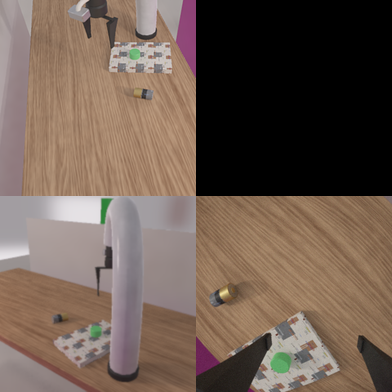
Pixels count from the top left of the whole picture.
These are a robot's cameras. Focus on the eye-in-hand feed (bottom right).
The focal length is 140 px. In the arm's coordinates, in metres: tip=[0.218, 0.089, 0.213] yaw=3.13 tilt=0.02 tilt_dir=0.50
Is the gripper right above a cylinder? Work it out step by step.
Cylinder: at (281, 362)
Where the gripper would land: (316, 311)
Gap right in the image ≈ -0.064 m
Gap up in the image ≈ -0.096 m
Image right, in the arm's axes = (cos(yaw), sin(yaw)) = (cos(3.13), sin(3.13)) = (-1.000, 0.012)
Image up, in the arm's axes = (-sin(yaw), cos(yaw)) = (-0.012, -1.000)
Move = gap right × image right + gap up × image up = -0.064 × (-1.000, 0.012) + (-0.096) × (-0.012, -1.000) = (0.065, 0.095) m
Target = tip + move = (0.218, 0.089) + (0.065, 0.095) = (0.283, 0.184) m
Distance to move = √(0.065² + 0.095²) = 0.115 m
Lined up (within 0.02 m)? 0.115 ≥ 0.02, so no
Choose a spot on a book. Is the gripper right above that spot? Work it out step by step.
Book: at (300, 353)
Where the gripper would land: (316, 311)
Gap right in the image ≈ -0.030 m
Gap up in the image ≈ -0.084 m
Image right, in the arm's axes = (cos(yaw), sin(yaw)) = (cos(3.13), sin(3.13)) = (-1.000, 0.012)
Image up, in the arm's axes = (-sin(yaw), cos(yaw)) = (-0.012, -1.000)
Move = gap right × image right + gap up × image up = -0.030 × (-1.000, 0.012) + (-0.084) × (-0.012, -1.000) = (0.031, 0.084) m
Target = tip + move = (0.218, 0.089) + (0.031, 0.084) = (0.249, 0.173) m
Distance to move = √(0.031² + 0.084²) = 0.090 m
Lined up (within 0.02 m)? 0.090 ≥ 0.02, so no
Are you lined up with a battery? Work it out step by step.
Battery: at (223, 295)
Where the gripper would land: (316, 311)
Gap right in the image ≈ -0.183 m
Gap up in the image ≈ 0.031 m
Image right, in the arm's axes = (cos(yaw), sin(yaw)) = (cos(3.13), sin(3.13)) = (-1.000, 0.012)
Image up, in the arm's axes = (-sin(yaw), cos(yaw)) = (-0.012, -1.000)
Move = gap right × image right + gap up × image up = -0.183 × (-1.000, 0.012) + 0.031 × (-0.012, -1.000) = (0.183, -0.033) m
Target = tip + move = (0.218, 0.089) + (0.183, -0.033) = (0.401, 0.056) m
Distance to move = √(0.183² + (-0.033)²) = 0.186 m
Lined up (within 0.02 m)? 0.186 ≥ 0.02, so no
